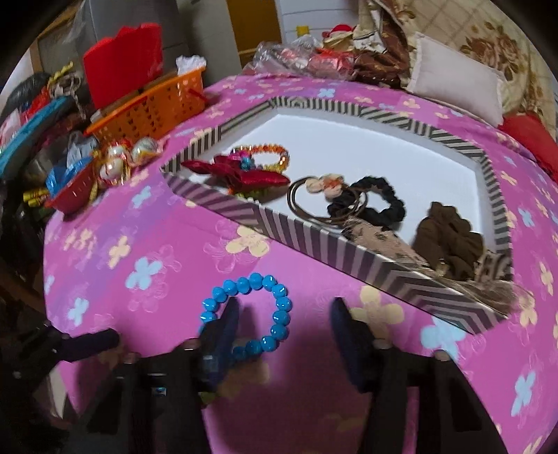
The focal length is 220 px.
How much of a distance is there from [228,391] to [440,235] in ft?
0.558

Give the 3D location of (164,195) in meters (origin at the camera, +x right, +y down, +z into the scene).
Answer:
(-0.143, -0.066, 0.233)

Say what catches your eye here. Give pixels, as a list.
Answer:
- blue bracelet (246, 316)

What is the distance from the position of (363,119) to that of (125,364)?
340 mm

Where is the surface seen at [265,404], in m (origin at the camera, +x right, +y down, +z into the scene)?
(-0.008, 0.089, 0.099)

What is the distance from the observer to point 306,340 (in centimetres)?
11.9

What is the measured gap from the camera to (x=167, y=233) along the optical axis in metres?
0.190

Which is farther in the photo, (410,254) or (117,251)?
(117,251)

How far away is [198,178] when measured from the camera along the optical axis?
0.235 metres

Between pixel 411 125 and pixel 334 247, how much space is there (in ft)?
0.740

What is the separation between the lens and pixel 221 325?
9.1cm

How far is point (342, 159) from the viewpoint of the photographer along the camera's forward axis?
0.708 ft

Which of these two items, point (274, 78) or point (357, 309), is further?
point (274, 78)

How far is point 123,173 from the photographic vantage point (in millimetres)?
290

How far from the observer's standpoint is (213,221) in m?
0.190

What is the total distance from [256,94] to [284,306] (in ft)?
1.733

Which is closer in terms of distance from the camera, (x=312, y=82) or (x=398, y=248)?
(x=398, y=248)

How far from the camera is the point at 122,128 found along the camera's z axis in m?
0.290
